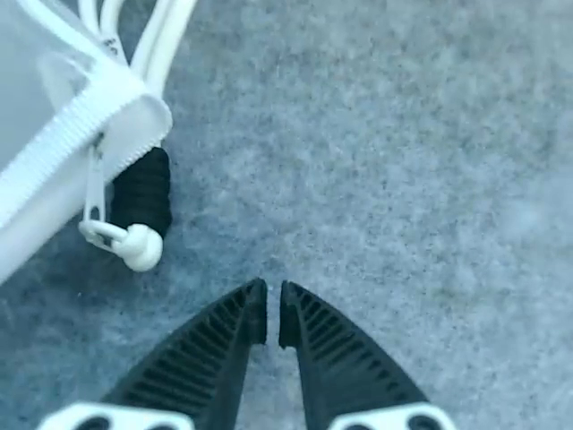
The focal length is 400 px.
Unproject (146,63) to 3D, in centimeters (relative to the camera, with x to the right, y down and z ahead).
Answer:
(-5.2, -5.3, 14.0)

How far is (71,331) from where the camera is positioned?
13.5cm

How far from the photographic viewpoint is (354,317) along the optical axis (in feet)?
0.463

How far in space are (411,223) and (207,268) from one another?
7.5cm

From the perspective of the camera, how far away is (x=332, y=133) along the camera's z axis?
0.496 ft

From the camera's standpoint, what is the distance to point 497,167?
152 millimetres

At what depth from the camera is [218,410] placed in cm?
8.5

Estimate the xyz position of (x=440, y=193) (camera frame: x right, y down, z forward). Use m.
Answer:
(0.053, -0.008, 0.150)

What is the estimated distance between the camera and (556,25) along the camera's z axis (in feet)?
0.540

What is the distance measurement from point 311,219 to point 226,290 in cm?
3.9

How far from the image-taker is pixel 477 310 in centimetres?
14.3

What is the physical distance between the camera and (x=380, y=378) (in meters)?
0.088

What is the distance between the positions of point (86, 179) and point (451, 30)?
0.473ft

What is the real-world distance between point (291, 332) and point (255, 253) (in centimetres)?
3.7

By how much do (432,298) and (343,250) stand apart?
0.117ft

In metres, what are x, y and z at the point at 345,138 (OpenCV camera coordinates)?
(0.018, -0.029, 0.151)

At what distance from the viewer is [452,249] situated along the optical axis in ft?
0.480

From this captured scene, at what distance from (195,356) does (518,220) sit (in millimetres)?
123
